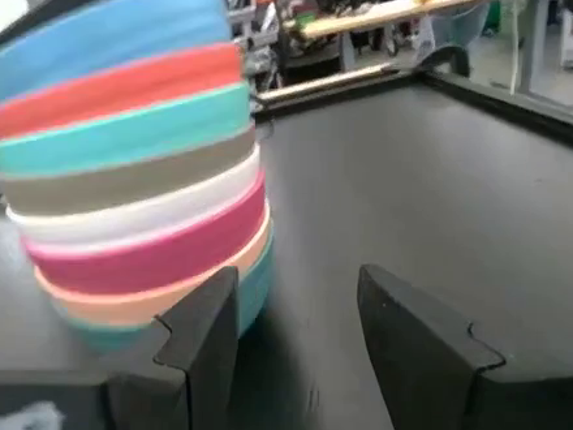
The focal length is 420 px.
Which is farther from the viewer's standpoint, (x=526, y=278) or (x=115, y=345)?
(x=526, y=278)

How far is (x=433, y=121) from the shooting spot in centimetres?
56.9

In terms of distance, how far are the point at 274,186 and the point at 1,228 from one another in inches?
14.46

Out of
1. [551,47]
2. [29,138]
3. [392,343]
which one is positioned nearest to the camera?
[392,343]

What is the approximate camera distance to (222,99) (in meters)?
0.19

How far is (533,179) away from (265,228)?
0.30m

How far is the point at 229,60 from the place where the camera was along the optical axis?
0.639ft

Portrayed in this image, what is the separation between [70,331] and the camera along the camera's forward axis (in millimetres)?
328

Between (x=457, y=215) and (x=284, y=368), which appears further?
(x=457, y=215)

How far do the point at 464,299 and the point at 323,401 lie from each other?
0.12 meters

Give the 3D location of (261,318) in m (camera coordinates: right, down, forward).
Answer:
(-0.019, 0.076, 0.307)

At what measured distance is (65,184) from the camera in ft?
0.59

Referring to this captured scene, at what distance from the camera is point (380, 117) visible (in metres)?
0.62

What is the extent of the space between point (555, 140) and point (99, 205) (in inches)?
18.54

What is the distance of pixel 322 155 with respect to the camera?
1.766ft

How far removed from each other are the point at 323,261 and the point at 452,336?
284 millimetres

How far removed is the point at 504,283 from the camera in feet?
0.98

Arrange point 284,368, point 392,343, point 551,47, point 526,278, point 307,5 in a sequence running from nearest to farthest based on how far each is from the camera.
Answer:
point 392,343
point 284,368
point 526,278
point 307,5
point 551,47

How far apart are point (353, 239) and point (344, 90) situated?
42.7 centimetres

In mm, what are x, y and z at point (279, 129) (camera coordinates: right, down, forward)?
(-12, -134, 658)

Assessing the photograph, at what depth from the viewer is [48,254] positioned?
0.642ft

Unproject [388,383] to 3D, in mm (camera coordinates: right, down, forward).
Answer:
(21, 35, 88)

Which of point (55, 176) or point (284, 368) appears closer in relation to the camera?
point (55, 176)
